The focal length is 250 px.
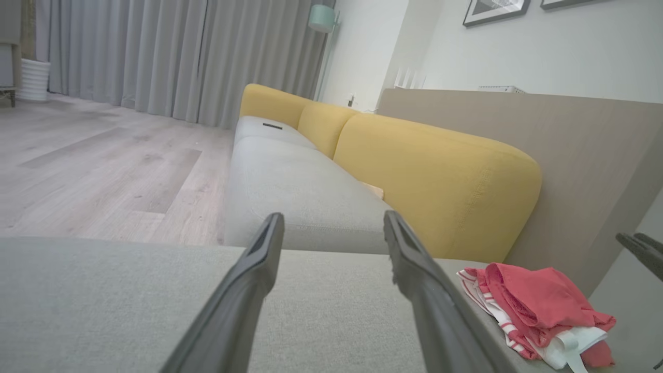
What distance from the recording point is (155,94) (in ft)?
9.911

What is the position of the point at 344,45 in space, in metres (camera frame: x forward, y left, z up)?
(2.760, -0.143, 1.675)

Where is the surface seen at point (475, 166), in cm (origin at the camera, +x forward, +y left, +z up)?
(74.4, -42.8, 9.3)

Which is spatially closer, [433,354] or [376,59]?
[433,354]

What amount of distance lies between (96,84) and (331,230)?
3.728 m

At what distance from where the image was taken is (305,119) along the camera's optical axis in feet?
8.402

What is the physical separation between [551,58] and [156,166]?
2.214m

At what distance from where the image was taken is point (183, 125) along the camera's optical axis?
9.513 feet

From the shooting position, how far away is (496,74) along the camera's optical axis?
135.5 centimetres

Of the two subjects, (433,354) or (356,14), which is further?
(356,14)

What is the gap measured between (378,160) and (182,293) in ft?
3.429

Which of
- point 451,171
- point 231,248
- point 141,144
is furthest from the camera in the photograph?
point 141,144

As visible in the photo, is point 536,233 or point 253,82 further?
point 253,82

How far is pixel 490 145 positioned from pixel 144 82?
3.706 meters

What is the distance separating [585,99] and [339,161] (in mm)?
1157

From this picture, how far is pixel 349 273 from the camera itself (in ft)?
1.371

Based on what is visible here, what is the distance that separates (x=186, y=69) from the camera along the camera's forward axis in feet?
9.962

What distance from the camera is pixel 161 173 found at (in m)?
1.502

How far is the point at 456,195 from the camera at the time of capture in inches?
30.50

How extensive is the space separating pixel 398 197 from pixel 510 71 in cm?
97.2

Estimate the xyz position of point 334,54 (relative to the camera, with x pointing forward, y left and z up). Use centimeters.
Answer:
(301.8, -4.4, 172.8)

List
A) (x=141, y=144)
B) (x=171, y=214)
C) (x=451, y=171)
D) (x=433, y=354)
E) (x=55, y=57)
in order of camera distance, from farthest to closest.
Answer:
(x=55, y=57)
(x=141, y=144)
(x=171, y=214)
(x=451, y=171)
(x=433, y=354)

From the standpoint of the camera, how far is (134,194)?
1196 mm
